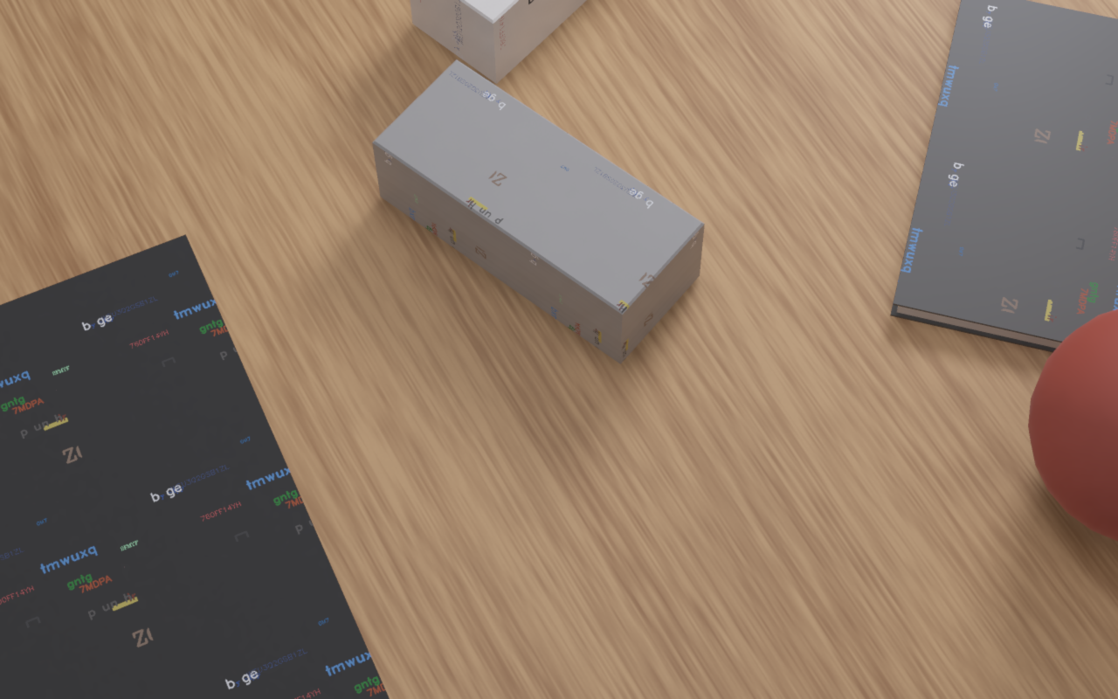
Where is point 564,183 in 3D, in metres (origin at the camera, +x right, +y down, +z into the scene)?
(0.002, -0.059, 0.757)

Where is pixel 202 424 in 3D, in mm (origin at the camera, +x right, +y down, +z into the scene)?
(-121, 25, 723)

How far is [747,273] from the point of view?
2.567 feet

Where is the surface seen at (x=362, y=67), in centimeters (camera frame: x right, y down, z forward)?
(-7.7, -11.0, 82.9)

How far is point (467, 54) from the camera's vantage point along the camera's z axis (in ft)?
2.700

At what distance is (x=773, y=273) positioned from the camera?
2.568 ft

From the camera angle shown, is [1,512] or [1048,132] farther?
[1048,132]

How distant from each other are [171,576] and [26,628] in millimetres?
49

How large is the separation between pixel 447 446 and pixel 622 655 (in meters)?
0.099

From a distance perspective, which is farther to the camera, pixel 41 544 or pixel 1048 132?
pixel 1048 132

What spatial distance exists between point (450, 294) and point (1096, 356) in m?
0.234

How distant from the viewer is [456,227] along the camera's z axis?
2.535 ft

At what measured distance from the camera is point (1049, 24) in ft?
2.706

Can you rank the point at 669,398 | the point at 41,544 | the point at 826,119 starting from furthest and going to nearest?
the point at 826,119 → the point at 669,398 → the point at 41,544

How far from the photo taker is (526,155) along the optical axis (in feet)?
2.504

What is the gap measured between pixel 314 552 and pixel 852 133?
0.268 m

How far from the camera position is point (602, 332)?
0.754 m

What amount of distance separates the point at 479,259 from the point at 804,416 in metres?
0.132

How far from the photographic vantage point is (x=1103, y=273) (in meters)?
0.771

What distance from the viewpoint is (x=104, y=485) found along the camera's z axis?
71.3 cm

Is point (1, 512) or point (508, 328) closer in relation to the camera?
point (1, 512)

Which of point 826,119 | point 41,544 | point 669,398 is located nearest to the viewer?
point 41,544

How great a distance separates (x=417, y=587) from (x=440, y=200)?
141 mm
